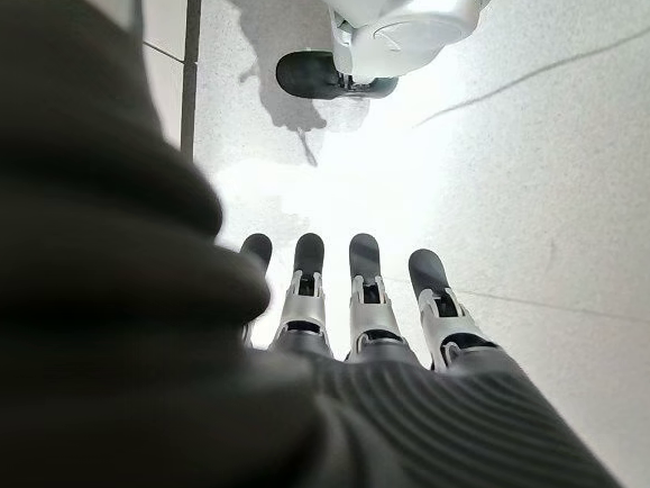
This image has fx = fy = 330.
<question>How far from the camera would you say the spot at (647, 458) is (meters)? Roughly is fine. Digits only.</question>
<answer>0.66</answer>
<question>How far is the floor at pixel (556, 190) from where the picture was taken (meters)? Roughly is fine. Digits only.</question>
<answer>0.54</answer>
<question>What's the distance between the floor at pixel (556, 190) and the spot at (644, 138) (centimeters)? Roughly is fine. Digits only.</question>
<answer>14</answer>
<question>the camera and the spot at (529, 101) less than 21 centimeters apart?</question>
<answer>no</answer>
